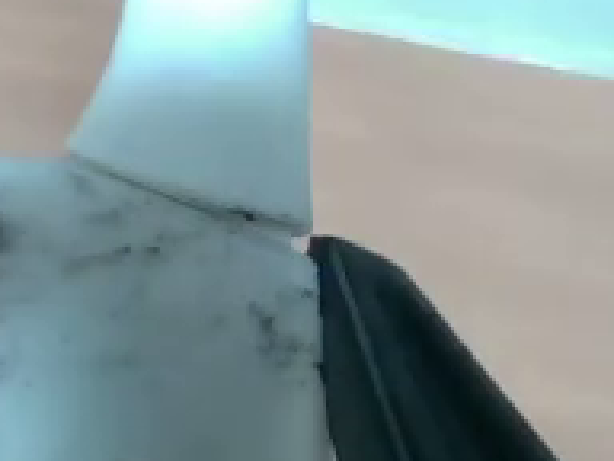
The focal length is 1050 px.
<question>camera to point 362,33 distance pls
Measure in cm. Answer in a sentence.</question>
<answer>The estimated depth of point 362,33 from the camera is 65.0 centimetres.</answer>
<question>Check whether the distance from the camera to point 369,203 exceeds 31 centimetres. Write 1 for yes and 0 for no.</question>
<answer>1</answer>
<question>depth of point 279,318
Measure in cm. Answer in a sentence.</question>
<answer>The estimated depth of point 279,318 from the camera is 13.0 centimetres.</answer>
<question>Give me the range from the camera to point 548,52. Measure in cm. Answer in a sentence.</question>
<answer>Measured from the camera, point 548,52 is 62.2 centimetres away.</answer>
